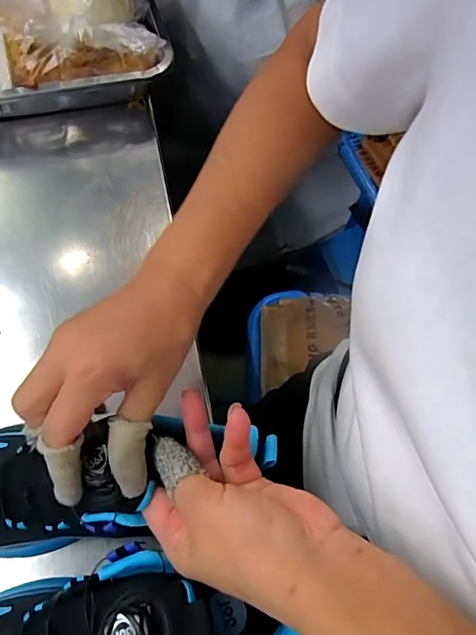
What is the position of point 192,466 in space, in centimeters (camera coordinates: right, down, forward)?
(-2.8, 8.1, 25.7)

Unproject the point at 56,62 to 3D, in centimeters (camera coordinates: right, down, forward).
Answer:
(-20.1, -27.6, 49.5)

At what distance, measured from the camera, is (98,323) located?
0.826ft

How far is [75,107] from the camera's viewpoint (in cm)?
56.4

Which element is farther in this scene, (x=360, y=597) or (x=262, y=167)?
(x=262, y=167)

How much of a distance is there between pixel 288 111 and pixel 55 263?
0.29 metres

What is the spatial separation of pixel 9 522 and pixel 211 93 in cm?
80.3

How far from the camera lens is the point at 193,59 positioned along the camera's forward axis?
844 millimetres

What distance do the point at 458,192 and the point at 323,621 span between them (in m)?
0.18

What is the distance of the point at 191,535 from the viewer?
226 millimetres

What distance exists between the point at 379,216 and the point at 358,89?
0.247ft

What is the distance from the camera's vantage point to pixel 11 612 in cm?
28.1

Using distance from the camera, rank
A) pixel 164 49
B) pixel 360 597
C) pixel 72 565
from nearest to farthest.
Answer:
pixel 360 597
pixel 72 565
pixel 164 49

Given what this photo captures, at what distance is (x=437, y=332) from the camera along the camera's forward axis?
199 mm

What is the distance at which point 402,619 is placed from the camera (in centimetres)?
20.5

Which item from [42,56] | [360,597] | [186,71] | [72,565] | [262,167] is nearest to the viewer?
[360,597]

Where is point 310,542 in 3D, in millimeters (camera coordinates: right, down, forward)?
(30, 100, 218)

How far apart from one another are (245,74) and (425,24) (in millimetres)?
729

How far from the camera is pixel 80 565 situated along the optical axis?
348 millimetres

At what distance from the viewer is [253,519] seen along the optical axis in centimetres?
21.9

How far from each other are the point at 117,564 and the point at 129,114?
21.02 inches

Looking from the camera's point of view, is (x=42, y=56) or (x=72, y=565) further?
(x=42, y=56)
